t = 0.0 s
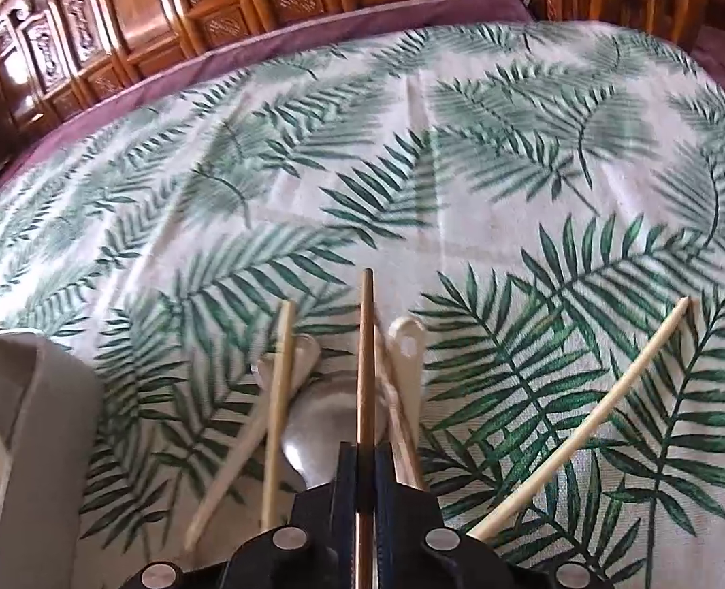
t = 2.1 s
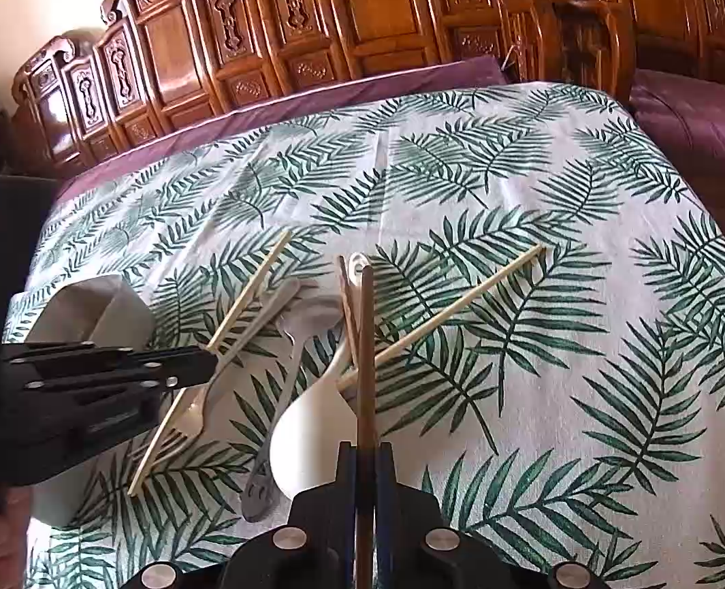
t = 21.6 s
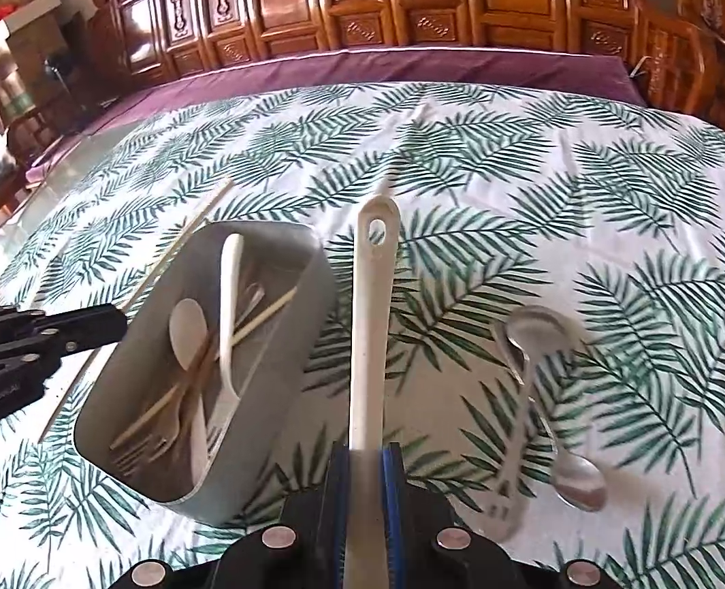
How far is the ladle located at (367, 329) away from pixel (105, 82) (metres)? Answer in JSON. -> {"value_m": 2.110}
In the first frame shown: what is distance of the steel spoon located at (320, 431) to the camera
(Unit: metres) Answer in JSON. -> {"value_m": 0.161}
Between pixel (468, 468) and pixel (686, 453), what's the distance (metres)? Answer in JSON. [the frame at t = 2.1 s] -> {"value_m": 0.121}
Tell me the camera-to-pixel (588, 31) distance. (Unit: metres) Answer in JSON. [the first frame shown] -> {"value_m": 0.350}
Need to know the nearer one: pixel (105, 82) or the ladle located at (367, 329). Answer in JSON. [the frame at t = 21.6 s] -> {"value": "ladle located at (367, 329)"}
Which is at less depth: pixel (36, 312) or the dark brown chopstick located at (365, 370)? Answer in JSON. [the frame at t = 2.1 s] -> {"value": "dark brown chopstick located at (365, 370)"}
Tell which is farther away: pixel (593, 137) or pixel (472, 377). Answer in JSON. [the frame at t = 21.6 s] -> {"value": "pixel (593, 137)"}
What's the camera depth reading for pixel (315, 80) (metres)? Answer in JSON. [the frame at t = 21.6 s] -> {"value_m": 0.959}
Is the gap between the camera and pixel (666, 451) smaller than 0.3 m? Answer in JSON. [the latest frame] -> {"value": true}
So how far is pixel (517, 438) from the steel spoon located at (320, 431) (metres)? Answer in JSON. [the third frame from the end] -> {"value_m": 0.078}
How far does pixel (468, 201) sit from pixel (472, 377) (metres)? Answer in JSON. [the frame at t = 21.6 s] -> {"value_m": 0.179}
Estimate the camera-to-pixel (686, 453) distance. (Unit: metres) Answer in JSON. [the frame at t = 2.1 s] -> {"value_m": 0.157}
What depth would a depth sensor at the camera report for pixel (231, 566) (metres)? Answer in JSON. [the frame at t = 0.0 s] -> {"value_m": 0.064}
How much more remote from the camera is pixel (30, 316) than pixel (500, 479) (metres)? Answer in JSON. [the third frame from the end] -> {"value_m": 0.149}
